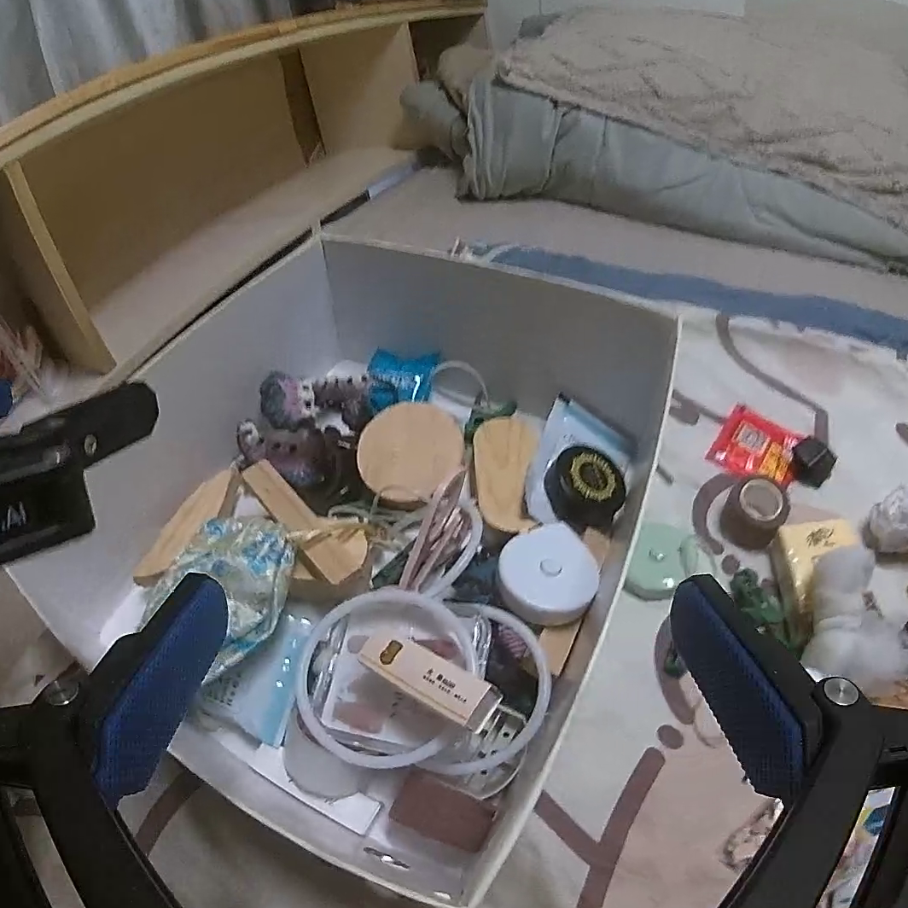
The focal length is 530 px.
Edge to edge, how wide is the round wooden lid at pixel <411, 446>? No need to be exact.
~7 centimetres
